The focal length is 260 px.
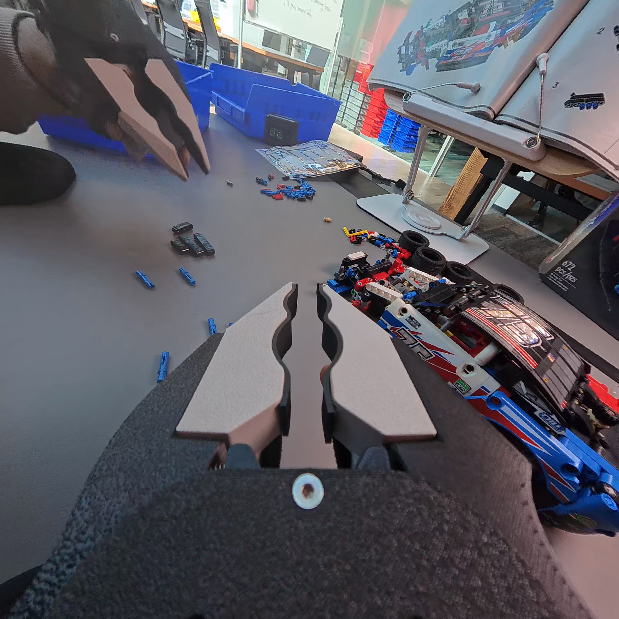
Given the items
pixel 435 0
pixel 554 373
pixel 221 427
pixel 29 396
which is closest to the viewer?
pixel 221 427

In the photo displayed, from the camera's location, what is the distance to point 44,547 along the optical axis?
4.56 inches

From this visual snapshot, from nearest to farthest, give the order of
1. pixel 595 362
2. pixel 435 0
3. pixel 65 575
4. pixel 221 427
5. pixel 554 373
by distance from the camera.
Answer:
1. pixel 65 575
2. pixel 221 427
3. pixel 554 373
4. pixel 595 362
5. pixel 435 0

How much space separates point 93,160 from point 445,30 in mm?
533

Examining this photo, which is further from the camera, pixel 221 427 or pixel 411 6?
pixel 411 6

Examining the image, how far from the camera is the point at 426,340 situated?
20.8cm

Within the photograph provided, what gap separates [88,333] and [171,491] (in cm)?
19.7

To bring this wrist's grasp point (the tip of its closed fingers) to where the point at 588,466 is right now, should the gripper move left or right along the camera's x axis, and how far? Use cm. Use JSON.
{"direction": "right", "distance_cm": 16.3}

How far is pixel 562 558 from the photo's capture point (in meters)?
0.158

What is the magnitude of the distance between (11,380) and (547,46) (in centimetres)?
57.8

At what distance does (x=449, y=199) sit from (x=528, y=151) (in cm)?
246.2

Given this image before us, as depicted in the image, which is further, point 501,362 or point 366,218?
point 366,218

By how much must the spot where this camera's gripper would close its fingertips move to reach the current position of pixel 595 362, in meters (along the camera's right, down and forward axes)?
(0.337, 0.077, 0.153)

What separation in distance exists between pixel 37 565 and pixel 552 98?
1.775 feet

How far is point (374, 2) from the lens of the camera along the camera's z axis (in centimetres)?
383.4

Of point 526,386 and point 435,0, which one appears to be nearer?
point 526,386

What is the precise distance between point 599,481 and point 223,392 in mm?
219

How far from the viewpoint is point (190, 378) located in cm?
7.8

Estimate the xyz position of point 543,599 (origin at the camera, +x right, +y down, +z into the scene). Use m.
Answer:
(0.034, 0.043, 0.038)

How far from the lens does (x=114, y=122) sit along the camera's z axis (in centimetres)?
23.1

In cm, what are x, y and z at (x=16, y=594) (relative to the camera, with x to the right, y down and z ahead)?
(-10.9, 10.6, 9.6)

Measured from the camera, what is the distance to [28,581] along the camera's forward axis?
3.96 inches

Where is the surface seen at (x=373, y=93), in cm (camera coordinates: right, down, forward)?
(111.8, -376.5, 451.6)

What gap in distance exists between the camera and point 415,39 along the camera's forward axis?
39.2 centimetres

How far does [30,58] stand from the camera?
231 mm

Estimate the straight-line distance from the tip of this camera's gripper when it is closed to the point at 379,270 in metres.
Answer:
0.156

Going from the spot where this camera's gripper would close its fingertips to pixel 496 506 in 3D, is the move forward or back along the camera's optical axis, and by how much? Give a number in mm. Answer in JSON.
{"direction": "back", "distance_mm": 102}
